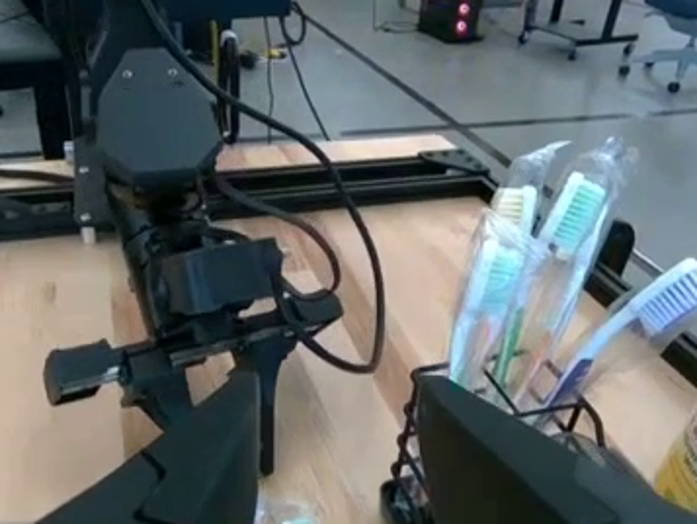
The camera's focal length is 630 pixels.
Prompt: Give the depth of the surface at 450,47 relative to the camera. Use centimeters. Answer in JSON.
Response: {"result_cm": 471}

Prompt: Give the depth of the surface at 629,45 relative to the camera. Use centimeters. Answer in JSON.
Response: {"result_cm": 481}

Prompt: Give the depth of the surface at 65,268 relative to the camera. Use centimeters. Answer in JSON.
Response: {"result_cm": 53}

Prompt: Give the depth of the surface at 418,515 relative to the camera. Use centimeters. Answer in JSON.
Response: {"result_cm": 33}

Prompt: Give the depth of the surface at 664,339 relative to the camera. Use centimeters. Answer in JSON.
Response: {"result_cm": 26}

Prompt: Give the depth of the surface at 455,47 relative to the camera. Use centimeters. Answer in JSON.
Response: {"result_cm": 472}

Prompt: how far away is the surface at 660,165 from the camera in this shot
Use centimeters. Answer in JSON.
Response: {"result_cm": 321}

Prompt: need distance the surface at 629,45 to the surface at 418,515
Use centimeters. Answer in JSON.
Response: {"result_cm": 516}

